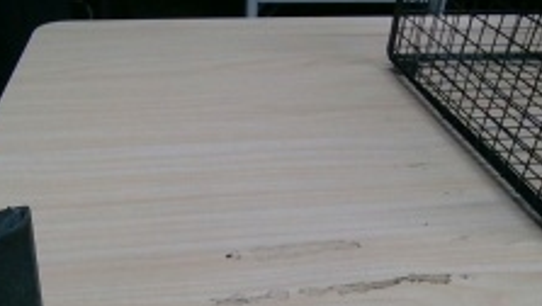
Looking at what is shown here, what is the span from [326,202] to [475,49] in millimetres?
252

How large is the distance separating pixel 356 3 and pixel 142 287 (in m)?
1.715

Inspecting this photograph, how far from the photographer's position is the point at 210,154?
0.922ft

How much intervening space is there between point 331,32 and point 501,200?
0.803 feet

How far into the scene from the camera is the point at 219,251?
21.5 cm

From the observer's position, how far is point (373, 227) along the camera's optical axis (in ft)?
0.768

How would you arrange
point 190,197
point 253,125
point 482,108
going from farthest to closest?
point 482,108 > point 253,125 > point 190,197

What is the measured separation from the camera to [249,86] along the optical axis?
35.9cm

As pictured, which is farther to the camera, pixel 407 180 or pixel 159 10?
pixel 159 10

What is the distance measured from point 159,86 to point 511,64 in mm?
264

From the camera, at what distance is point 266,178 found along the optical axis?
264 millimetres

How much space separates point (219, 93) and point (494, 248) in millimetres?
193

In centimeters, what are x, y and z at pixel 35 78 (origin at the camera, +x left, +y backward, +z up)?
(16.0, -35.4, 5.0)

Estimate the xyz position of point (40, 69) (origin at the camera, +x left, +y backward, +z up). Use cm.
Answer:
(16.2, -36.8, 5.9)

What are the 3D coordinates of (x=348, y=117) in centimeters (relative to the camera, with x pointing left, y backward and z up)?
(-4.7, -32.6, 2.1)

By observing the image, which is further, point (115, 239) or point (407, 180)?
point (407, 180)

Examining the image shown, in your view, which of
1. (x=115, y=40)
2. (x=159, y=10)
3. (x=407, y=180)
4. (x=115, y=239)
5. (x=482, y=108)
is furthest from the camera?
(x=159, y=10)

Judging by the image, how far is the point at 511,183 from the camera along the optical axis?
0.263m

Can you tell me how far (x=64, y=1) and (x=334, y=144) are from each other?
1347 mm

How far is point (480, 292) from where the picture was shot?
8.01 inches

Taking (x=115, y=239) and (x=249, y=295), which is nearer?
(x=249, y=295)

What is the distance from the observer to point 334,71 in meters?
0.387

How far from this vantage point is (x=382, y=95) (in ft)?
1.160
